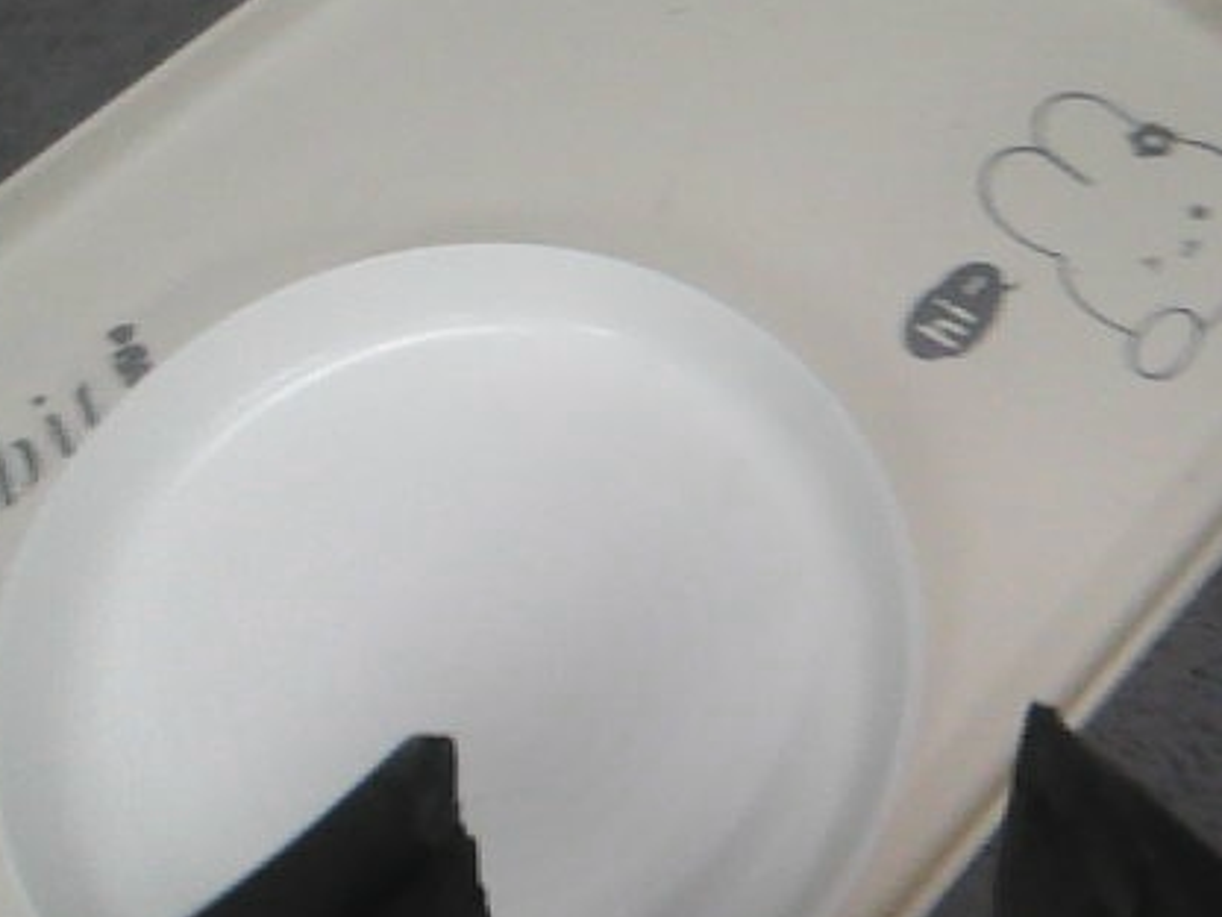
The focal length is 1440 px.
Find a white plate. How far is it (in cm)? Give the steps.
Pixel: (509, 501)
Edges: (48, 502), (880, 811)
Span in pixels = √((880 - 48)² + (811 - 502)²) = 888 px
Real span ≈ 18.0 cm
Distance from the camera = focal length × real span / span in pixels = 1440 × 18.0 / 888 = 29.2 cm
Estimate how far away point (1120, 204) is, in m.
0.356
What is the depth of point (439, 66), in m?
0.364
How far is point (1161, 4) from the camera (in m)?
0.381
